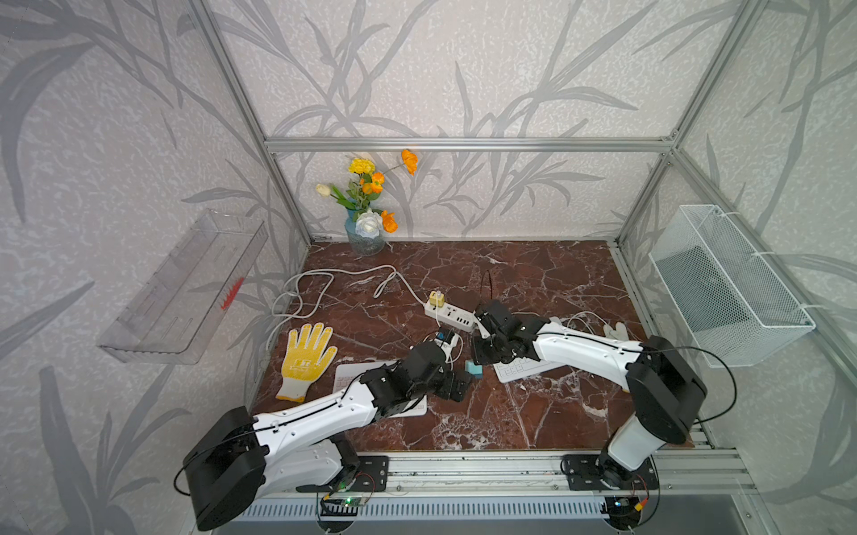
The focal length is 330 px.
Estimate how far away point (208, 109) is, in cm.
77.3
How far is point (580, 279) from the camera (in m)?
1.121
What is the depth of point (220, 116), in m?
0.810
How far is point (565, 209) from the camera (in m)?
1.182
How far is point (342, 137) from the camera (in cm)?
96.1
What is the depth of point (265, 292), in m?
1.003
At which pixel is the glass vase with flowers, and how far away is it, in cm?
(366, 227), 90.1 cm
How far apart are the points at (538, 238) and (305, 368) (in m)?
0.912
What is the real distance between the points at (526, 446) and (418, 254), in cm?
69.5
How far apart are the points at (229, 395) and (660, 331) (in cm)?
125.3
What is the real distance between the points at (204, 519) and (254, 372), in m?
0.606
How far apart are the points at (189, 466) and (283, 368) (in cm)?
49.4
